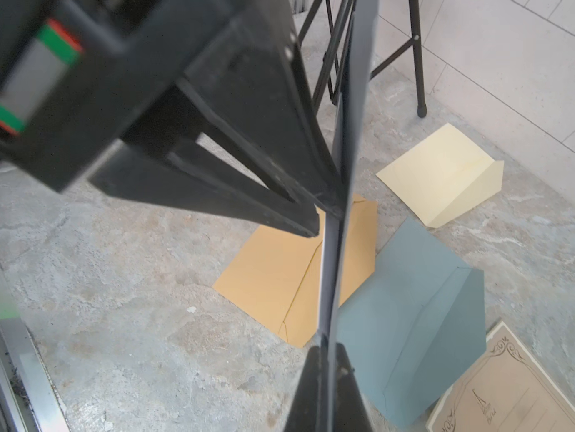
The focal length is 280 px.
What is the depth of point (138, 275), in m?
0.331
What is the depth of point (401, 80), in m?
0.616
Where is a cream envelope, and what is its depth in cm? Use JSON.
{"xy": [446, 175], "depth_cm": 49.2}
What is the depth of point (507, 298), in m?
0.393
